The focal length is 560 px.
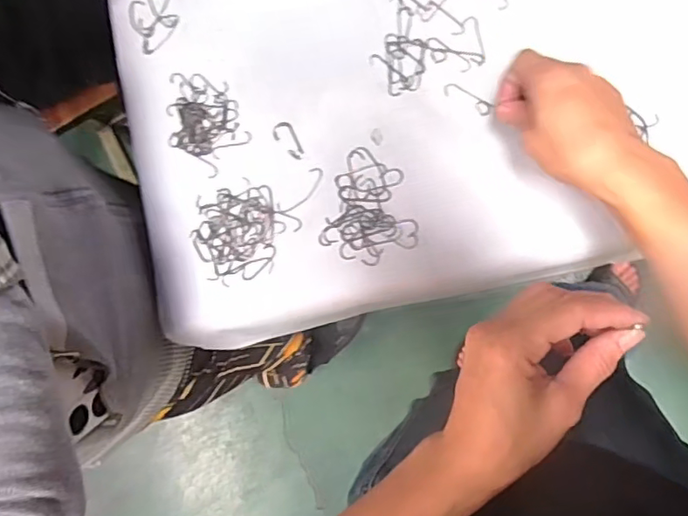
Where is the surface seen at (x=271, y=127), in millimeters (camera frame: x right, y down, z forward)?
(-61, -113, 494)

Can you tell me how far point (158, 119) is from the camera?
1.705 feet

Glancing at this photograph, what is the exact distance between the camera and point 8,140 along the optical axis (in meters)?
0.458

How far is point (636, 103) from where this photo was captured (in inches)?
16.51

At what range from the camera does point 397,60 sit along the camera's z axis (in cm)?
47.1

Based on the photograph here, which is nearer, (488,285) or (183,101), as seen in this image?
(488,285)

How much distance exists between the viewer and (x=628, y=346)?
0.889 ft

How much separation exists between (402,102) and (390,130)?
2.5 centimetres

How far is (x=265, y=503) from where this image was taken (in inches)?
50.17

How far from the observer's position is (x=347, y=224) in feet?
1.544

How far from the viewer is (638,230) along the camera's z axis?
296 mm

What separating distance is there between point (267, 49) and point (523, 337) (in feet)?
1.172

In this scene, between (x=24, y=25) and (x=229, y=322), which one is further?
(x=24, y=25)

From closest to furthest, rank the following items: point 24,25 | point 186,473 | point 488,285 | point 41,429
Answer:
point 41,429, point 488,285, point 24,25, point 186,473

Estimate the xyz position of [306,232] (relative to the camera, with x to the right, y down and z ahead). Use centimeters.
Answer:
(-3.0, -2.2, 48.0)

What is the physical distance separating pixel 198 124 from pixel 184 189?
0.060m

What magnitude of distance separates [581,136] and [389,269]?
0.195m

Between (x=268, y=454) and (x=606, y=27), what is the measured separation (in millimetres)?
1132

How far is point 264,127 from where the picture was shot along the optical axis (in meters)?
0.496

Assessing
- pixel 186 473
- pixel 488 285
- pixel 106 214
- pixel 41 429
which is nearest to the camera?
pixel 41 429

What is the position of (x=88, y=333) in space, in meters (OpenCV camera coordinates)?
(-0.187, 0.056, 0.436)

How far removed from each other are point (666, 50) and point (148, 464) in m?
1.330

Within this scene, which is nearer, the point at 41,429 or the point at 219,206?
the point at 41,429
